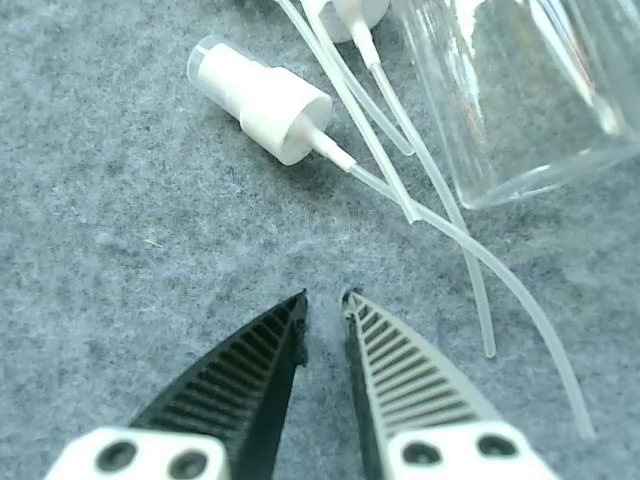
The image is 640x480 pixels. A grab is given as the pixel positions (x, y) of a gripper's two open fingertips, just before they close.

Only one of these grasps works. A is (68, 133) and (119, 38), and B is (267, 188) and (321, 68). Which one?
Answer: B

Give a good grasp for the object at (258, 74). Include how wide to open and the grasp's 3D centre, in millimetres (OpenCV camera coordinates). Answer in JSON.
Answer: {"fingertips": [[227, 18], [303, 209]], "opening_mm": 66, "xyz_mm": [-17, -39, 139]}

